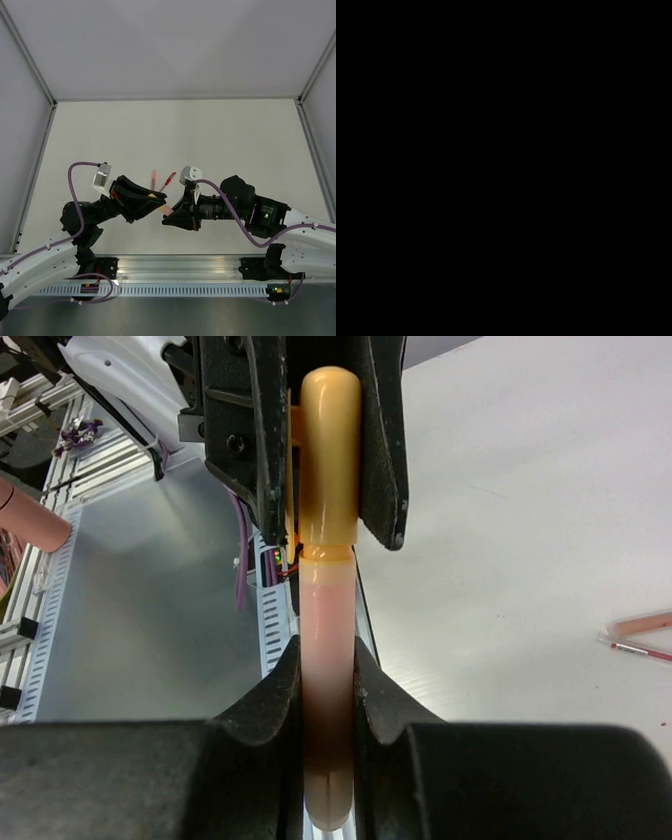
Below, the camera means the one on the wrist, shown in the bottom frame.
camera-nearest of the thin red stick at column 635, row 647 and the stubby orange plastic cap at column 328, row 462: stubby orange plastic cap
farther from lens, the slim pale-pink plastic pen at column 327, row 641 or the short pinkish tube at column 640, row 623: short pinkish tube
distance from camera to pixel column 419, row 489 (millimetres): 495
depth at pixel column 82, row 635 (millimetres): 583
